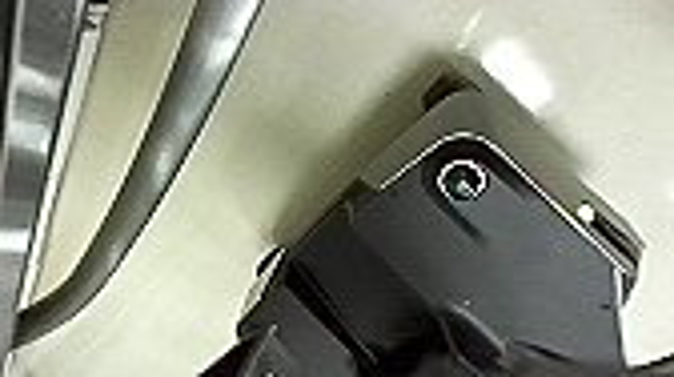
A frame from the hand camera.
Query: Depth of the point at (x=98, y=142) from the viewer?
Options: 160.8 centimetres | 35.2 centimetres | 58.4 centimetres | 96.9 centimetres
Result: 96.9 centimetres
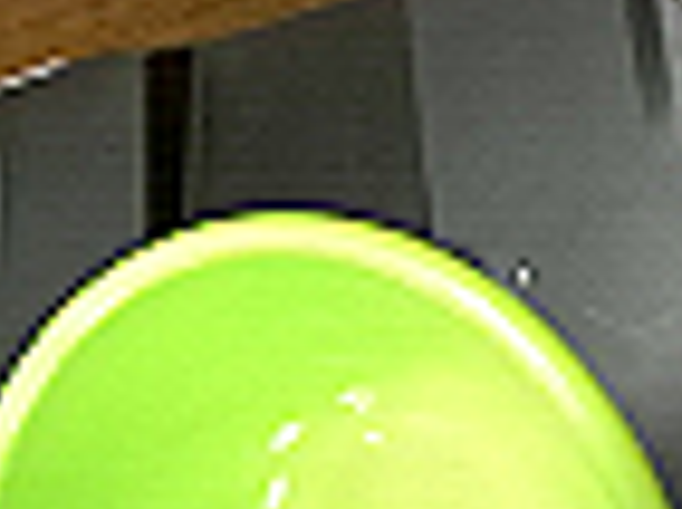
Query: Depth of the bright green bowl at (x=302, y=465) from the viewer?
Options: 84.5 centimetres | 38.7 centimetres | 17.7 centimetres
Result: 17.7 centimetres
